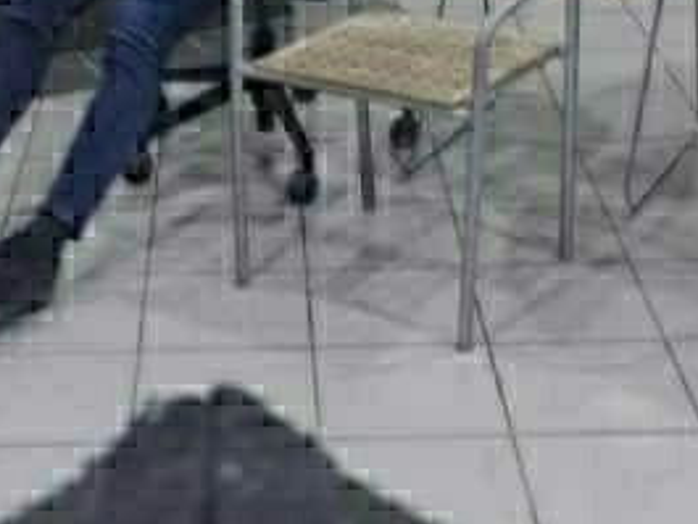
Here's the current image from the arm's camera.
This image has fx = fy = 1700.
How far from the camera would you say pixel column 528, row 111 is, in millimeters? 3370mm
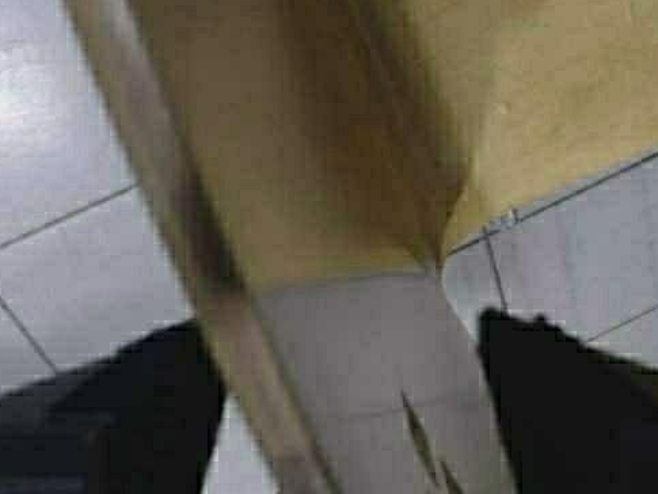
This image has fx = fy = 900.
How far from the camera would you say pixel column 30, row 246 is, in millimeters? 839mm
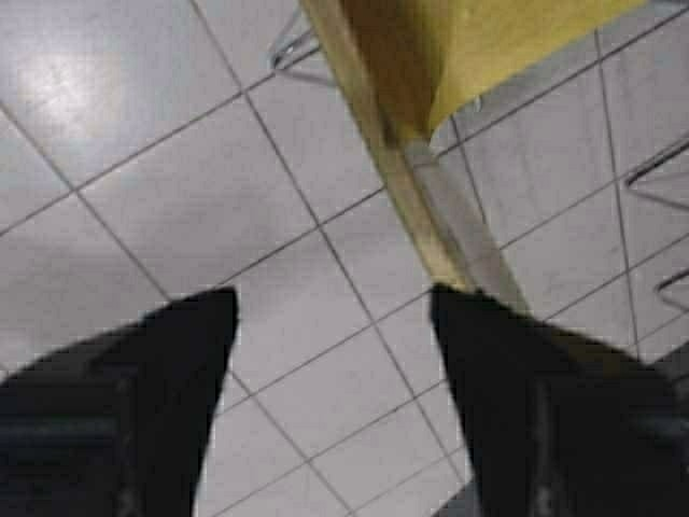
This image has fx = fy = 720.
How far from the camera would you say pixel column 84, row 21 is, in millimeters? 779mm
